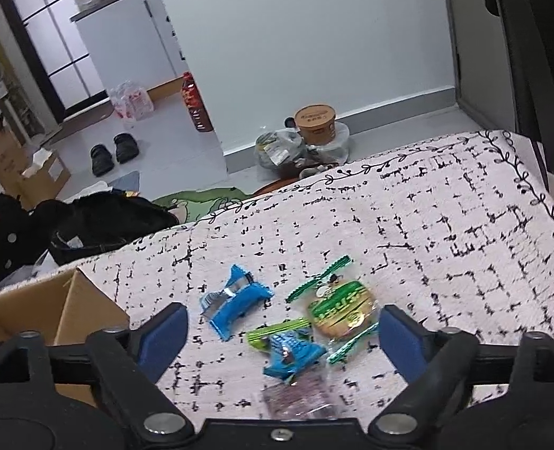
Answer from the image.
The scene depth at the green-wrapped round cookie at (342, 308) is 286 millimeters.
The depth of the blue packet at (234, 308) is 327 millimeters.
The distance between the lens and the spot at (478, 227) is 313 millimeters.
The estimated depth of the purplish packet at (297, 401) from the camera is 242 millimeters.
Measured point to point, the green-wrapped round cookie at (342, 308) and the blue packet at (234, 308) are 94 millimeters apart.
The distance separating the spot at (71, 154) and the spot at (215, 296) is roughly 2341 millimeters.
Looking through the camera, the spot at (64, 34) is about 2463 millimeters away.
In this photo, of the spot at (29, 35) and the spot at (536, 279), the more distant one is the spot at (29, 35).
